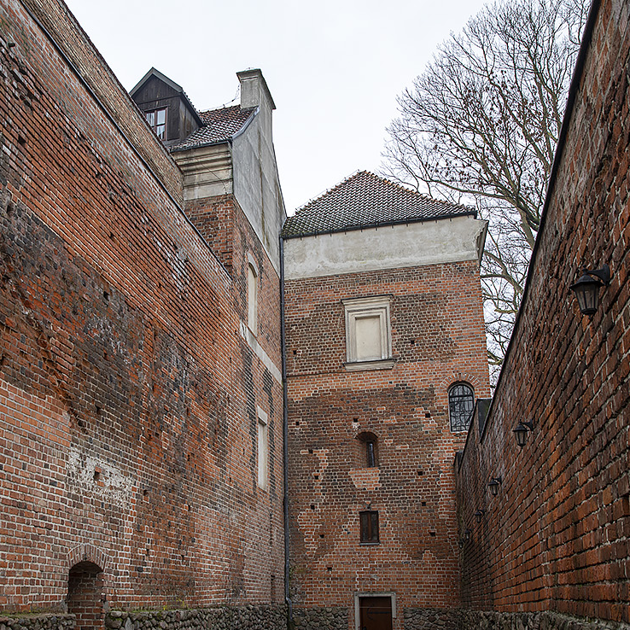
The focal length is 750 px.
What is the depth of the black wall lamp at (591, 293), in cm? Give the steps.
Opposite edges: (589, 270), (589, 315)
True span ≈ 21.8 cm
Apparent span = 315 - 270 = 45 px
Depth = focal length × true span / apparent span = 750 × 21.8 / 45 = 363.3 cm
